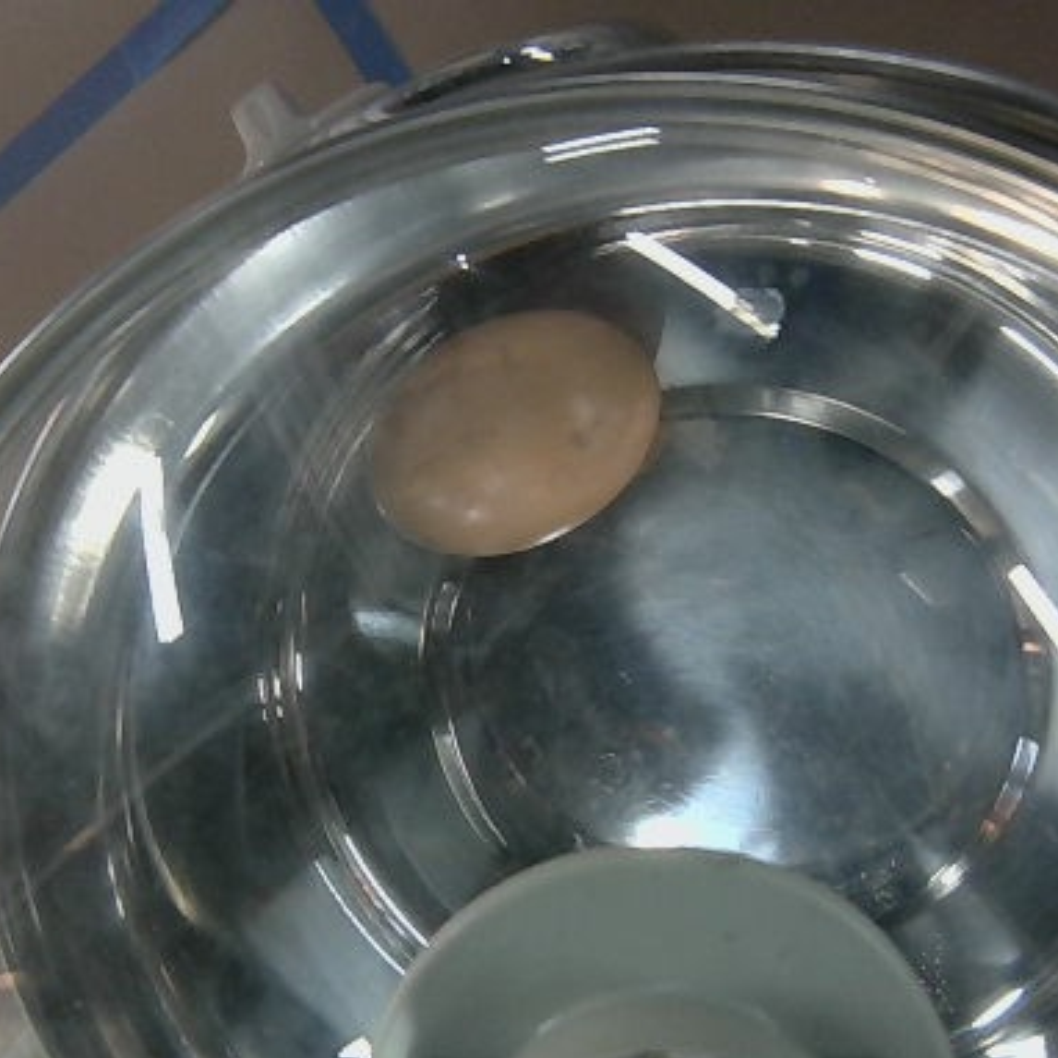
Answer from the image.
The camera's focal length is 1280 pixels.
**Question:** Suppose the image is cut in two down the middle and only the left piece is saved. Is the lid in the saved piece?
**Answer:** no

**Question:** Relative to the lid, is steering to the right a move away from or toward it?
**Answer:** toward

